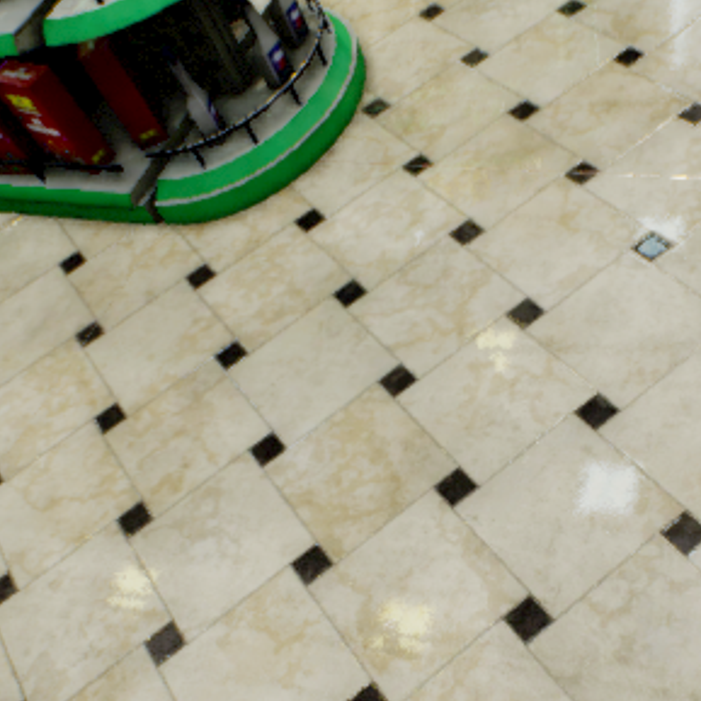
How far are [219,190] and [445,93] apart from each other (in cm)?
95

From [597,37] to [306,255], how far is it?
142 cm

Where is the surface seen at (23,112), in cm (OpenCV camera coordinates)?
(-115, -82, 337)

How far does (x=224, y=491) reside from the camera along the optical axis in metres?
2.37

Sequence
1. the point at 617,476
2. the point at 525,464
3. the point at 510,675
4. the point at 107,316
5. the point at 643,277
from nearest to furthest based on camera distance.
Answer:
the point at 510,675 < the point at 617,476 < the point at 525,464 < the point at 643,277 < the point at 107,316

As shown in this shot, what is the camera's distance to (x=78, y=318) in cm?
315

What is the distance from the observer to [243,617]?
2067 mm

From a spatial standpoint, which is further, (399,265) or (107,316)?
(107,316)

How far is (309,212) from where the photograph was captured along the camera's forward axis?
10.1ft

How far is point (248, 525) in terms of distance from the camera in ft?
7.41

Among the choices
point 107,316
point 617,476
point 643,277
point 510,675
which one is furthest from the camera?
point 107,316

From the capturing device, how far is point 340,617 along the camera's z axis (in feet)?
6.42

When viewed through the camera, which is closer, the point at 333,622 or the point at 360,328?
the point at 333,622

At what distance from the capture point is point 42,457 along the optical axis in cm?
275

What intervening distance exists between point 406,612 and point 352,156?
6.23 ft

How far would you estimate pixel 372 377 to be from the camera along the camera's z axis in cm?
245

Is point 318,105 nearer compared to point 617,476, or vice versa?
point 617,476

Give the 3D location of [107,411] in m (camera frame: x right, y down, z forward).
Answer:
(-0.78, 0.23, 2.78)

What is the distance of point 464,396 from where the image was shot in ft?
7.44

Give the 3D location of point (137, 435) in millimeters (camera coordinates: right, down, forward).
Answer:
(-661, 296, 2656)

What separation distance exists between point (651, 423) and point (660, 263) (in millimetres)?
585

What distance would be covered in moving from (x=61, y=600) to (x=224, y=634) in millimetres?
559

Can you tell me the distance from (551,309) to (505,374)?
0.88 feet
